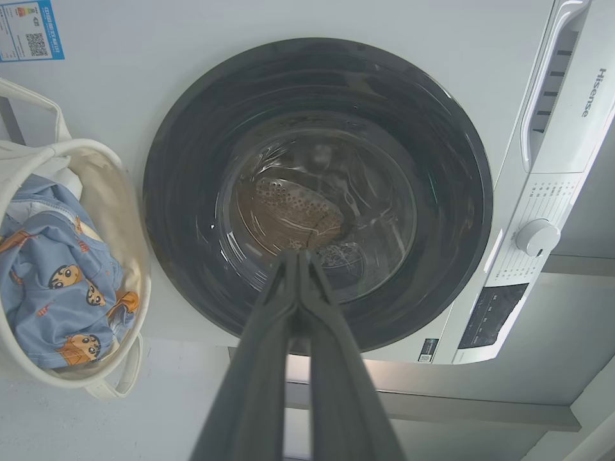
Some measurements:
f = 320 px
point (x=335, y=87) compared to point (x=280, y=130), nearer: point (x=335, y=87)
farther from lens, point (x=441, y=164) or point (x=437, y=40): point (x=441, y=164)
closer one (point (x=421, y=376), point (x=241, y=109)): point (x=241, y=109)
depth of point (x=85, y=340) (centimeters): 36.3
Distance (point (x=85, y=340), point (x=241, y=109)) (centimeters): 32.7
